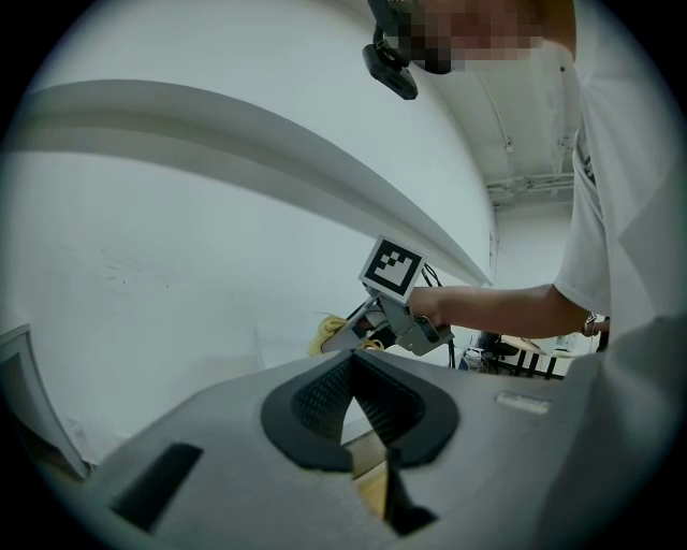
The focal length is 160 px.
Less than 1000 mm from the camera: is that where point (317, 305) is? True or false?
True.
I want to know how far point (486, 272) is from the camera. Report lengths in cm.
163.7
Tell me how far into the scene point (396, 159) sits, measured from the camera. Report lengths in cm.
57.3
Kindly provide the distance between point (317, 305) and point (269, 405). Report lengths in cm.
53.0
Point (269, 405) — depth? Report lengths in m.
0.049
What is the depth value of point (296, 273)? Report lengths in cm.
52.0
